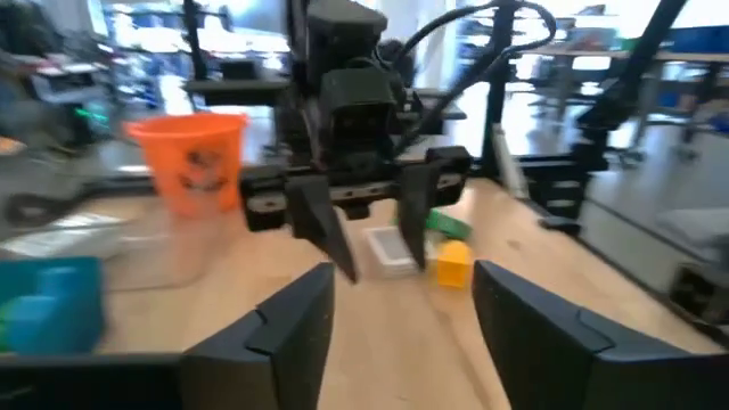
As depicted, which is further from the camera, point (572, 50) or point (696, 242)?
point (572, 50)

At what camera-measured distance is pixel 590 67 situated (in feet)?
12.064

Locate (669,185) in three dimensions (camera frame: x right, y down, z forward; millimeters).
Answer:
(2435, -193, 2945)

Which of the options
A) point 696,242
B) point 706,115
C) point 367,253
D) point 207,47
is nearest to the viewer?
point 367,253

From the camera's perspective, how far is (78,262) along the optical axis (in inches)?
12.47

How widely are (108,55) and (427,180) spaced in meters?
4.864

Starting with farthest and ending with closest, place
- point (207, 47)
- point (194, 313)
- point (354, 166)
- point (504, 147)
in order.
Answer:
point (207, 47) → point (504, 147) → point (194, 313) → point (354, 166)

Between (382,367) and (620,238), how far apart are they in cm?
235.5

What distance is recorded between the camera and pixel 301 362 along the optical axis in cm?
7.2

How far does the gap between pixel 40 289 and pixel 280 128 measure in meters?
0.456

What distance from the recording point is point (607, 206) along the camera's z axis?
2551mm

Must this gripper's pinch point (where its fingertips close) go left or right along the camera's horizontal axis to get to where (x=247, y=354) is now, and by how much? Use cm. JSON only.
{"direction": "left", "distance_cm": 2.9}

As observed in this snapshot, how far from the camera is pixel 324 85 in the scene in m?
0.265

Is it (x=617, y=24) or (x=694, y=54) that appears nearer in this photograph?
(x=694, y=54)

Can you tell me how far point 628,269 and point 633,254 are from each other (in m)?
1.929

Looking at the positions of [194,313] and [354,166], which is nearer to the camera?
[354,166]

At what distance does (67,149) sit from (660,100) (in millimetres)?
5798

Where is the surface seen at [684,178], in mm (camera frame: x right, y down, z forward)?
(2679, -260, 3089)

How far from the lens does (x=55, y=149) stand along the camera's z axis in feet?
11.695

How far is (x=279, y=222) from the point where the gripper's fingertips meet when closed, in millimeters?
201

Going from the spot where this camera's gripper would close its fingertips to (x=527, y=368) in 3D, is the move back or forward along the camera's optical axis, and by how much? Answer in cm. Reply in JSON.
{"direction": "back", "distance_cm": 3.4}

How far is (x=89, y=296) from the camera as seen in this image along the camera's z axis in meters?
0.309

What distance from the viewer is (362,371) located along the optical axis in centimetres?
29.7

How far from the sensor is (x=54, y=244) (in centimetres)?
39.0

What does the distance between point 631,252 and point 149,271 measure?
231.3cm

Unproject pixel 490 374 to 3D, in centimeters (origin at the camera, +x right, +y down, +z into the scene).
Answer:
(9.8, 13.3, 29.4)

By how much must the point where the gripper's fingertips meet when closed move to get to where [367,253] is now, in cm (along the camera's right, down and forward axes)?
(-1.0, 3.7, 35.6)
